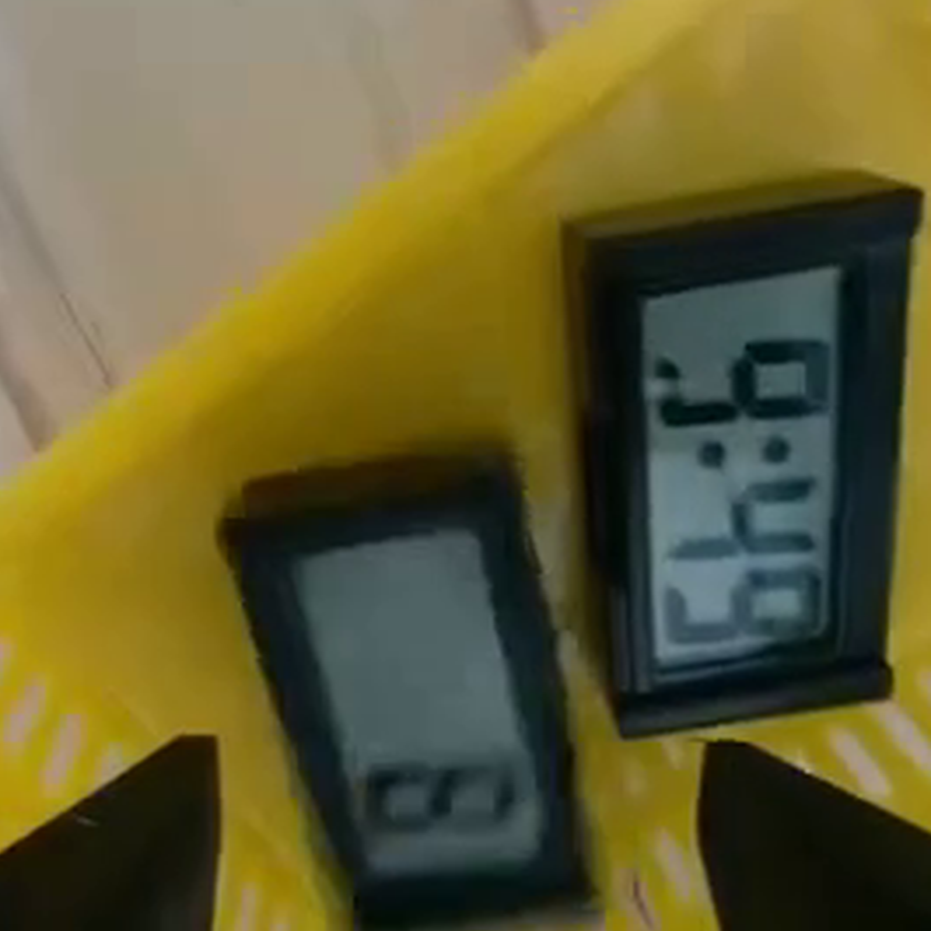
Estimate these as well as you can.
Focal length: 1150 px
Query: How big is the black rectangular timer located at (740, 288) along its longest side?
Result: 0.061m
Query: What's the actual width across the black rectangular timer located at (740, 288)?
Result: 0.035m
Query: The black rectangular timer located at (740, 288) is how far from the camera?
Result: 0.121m
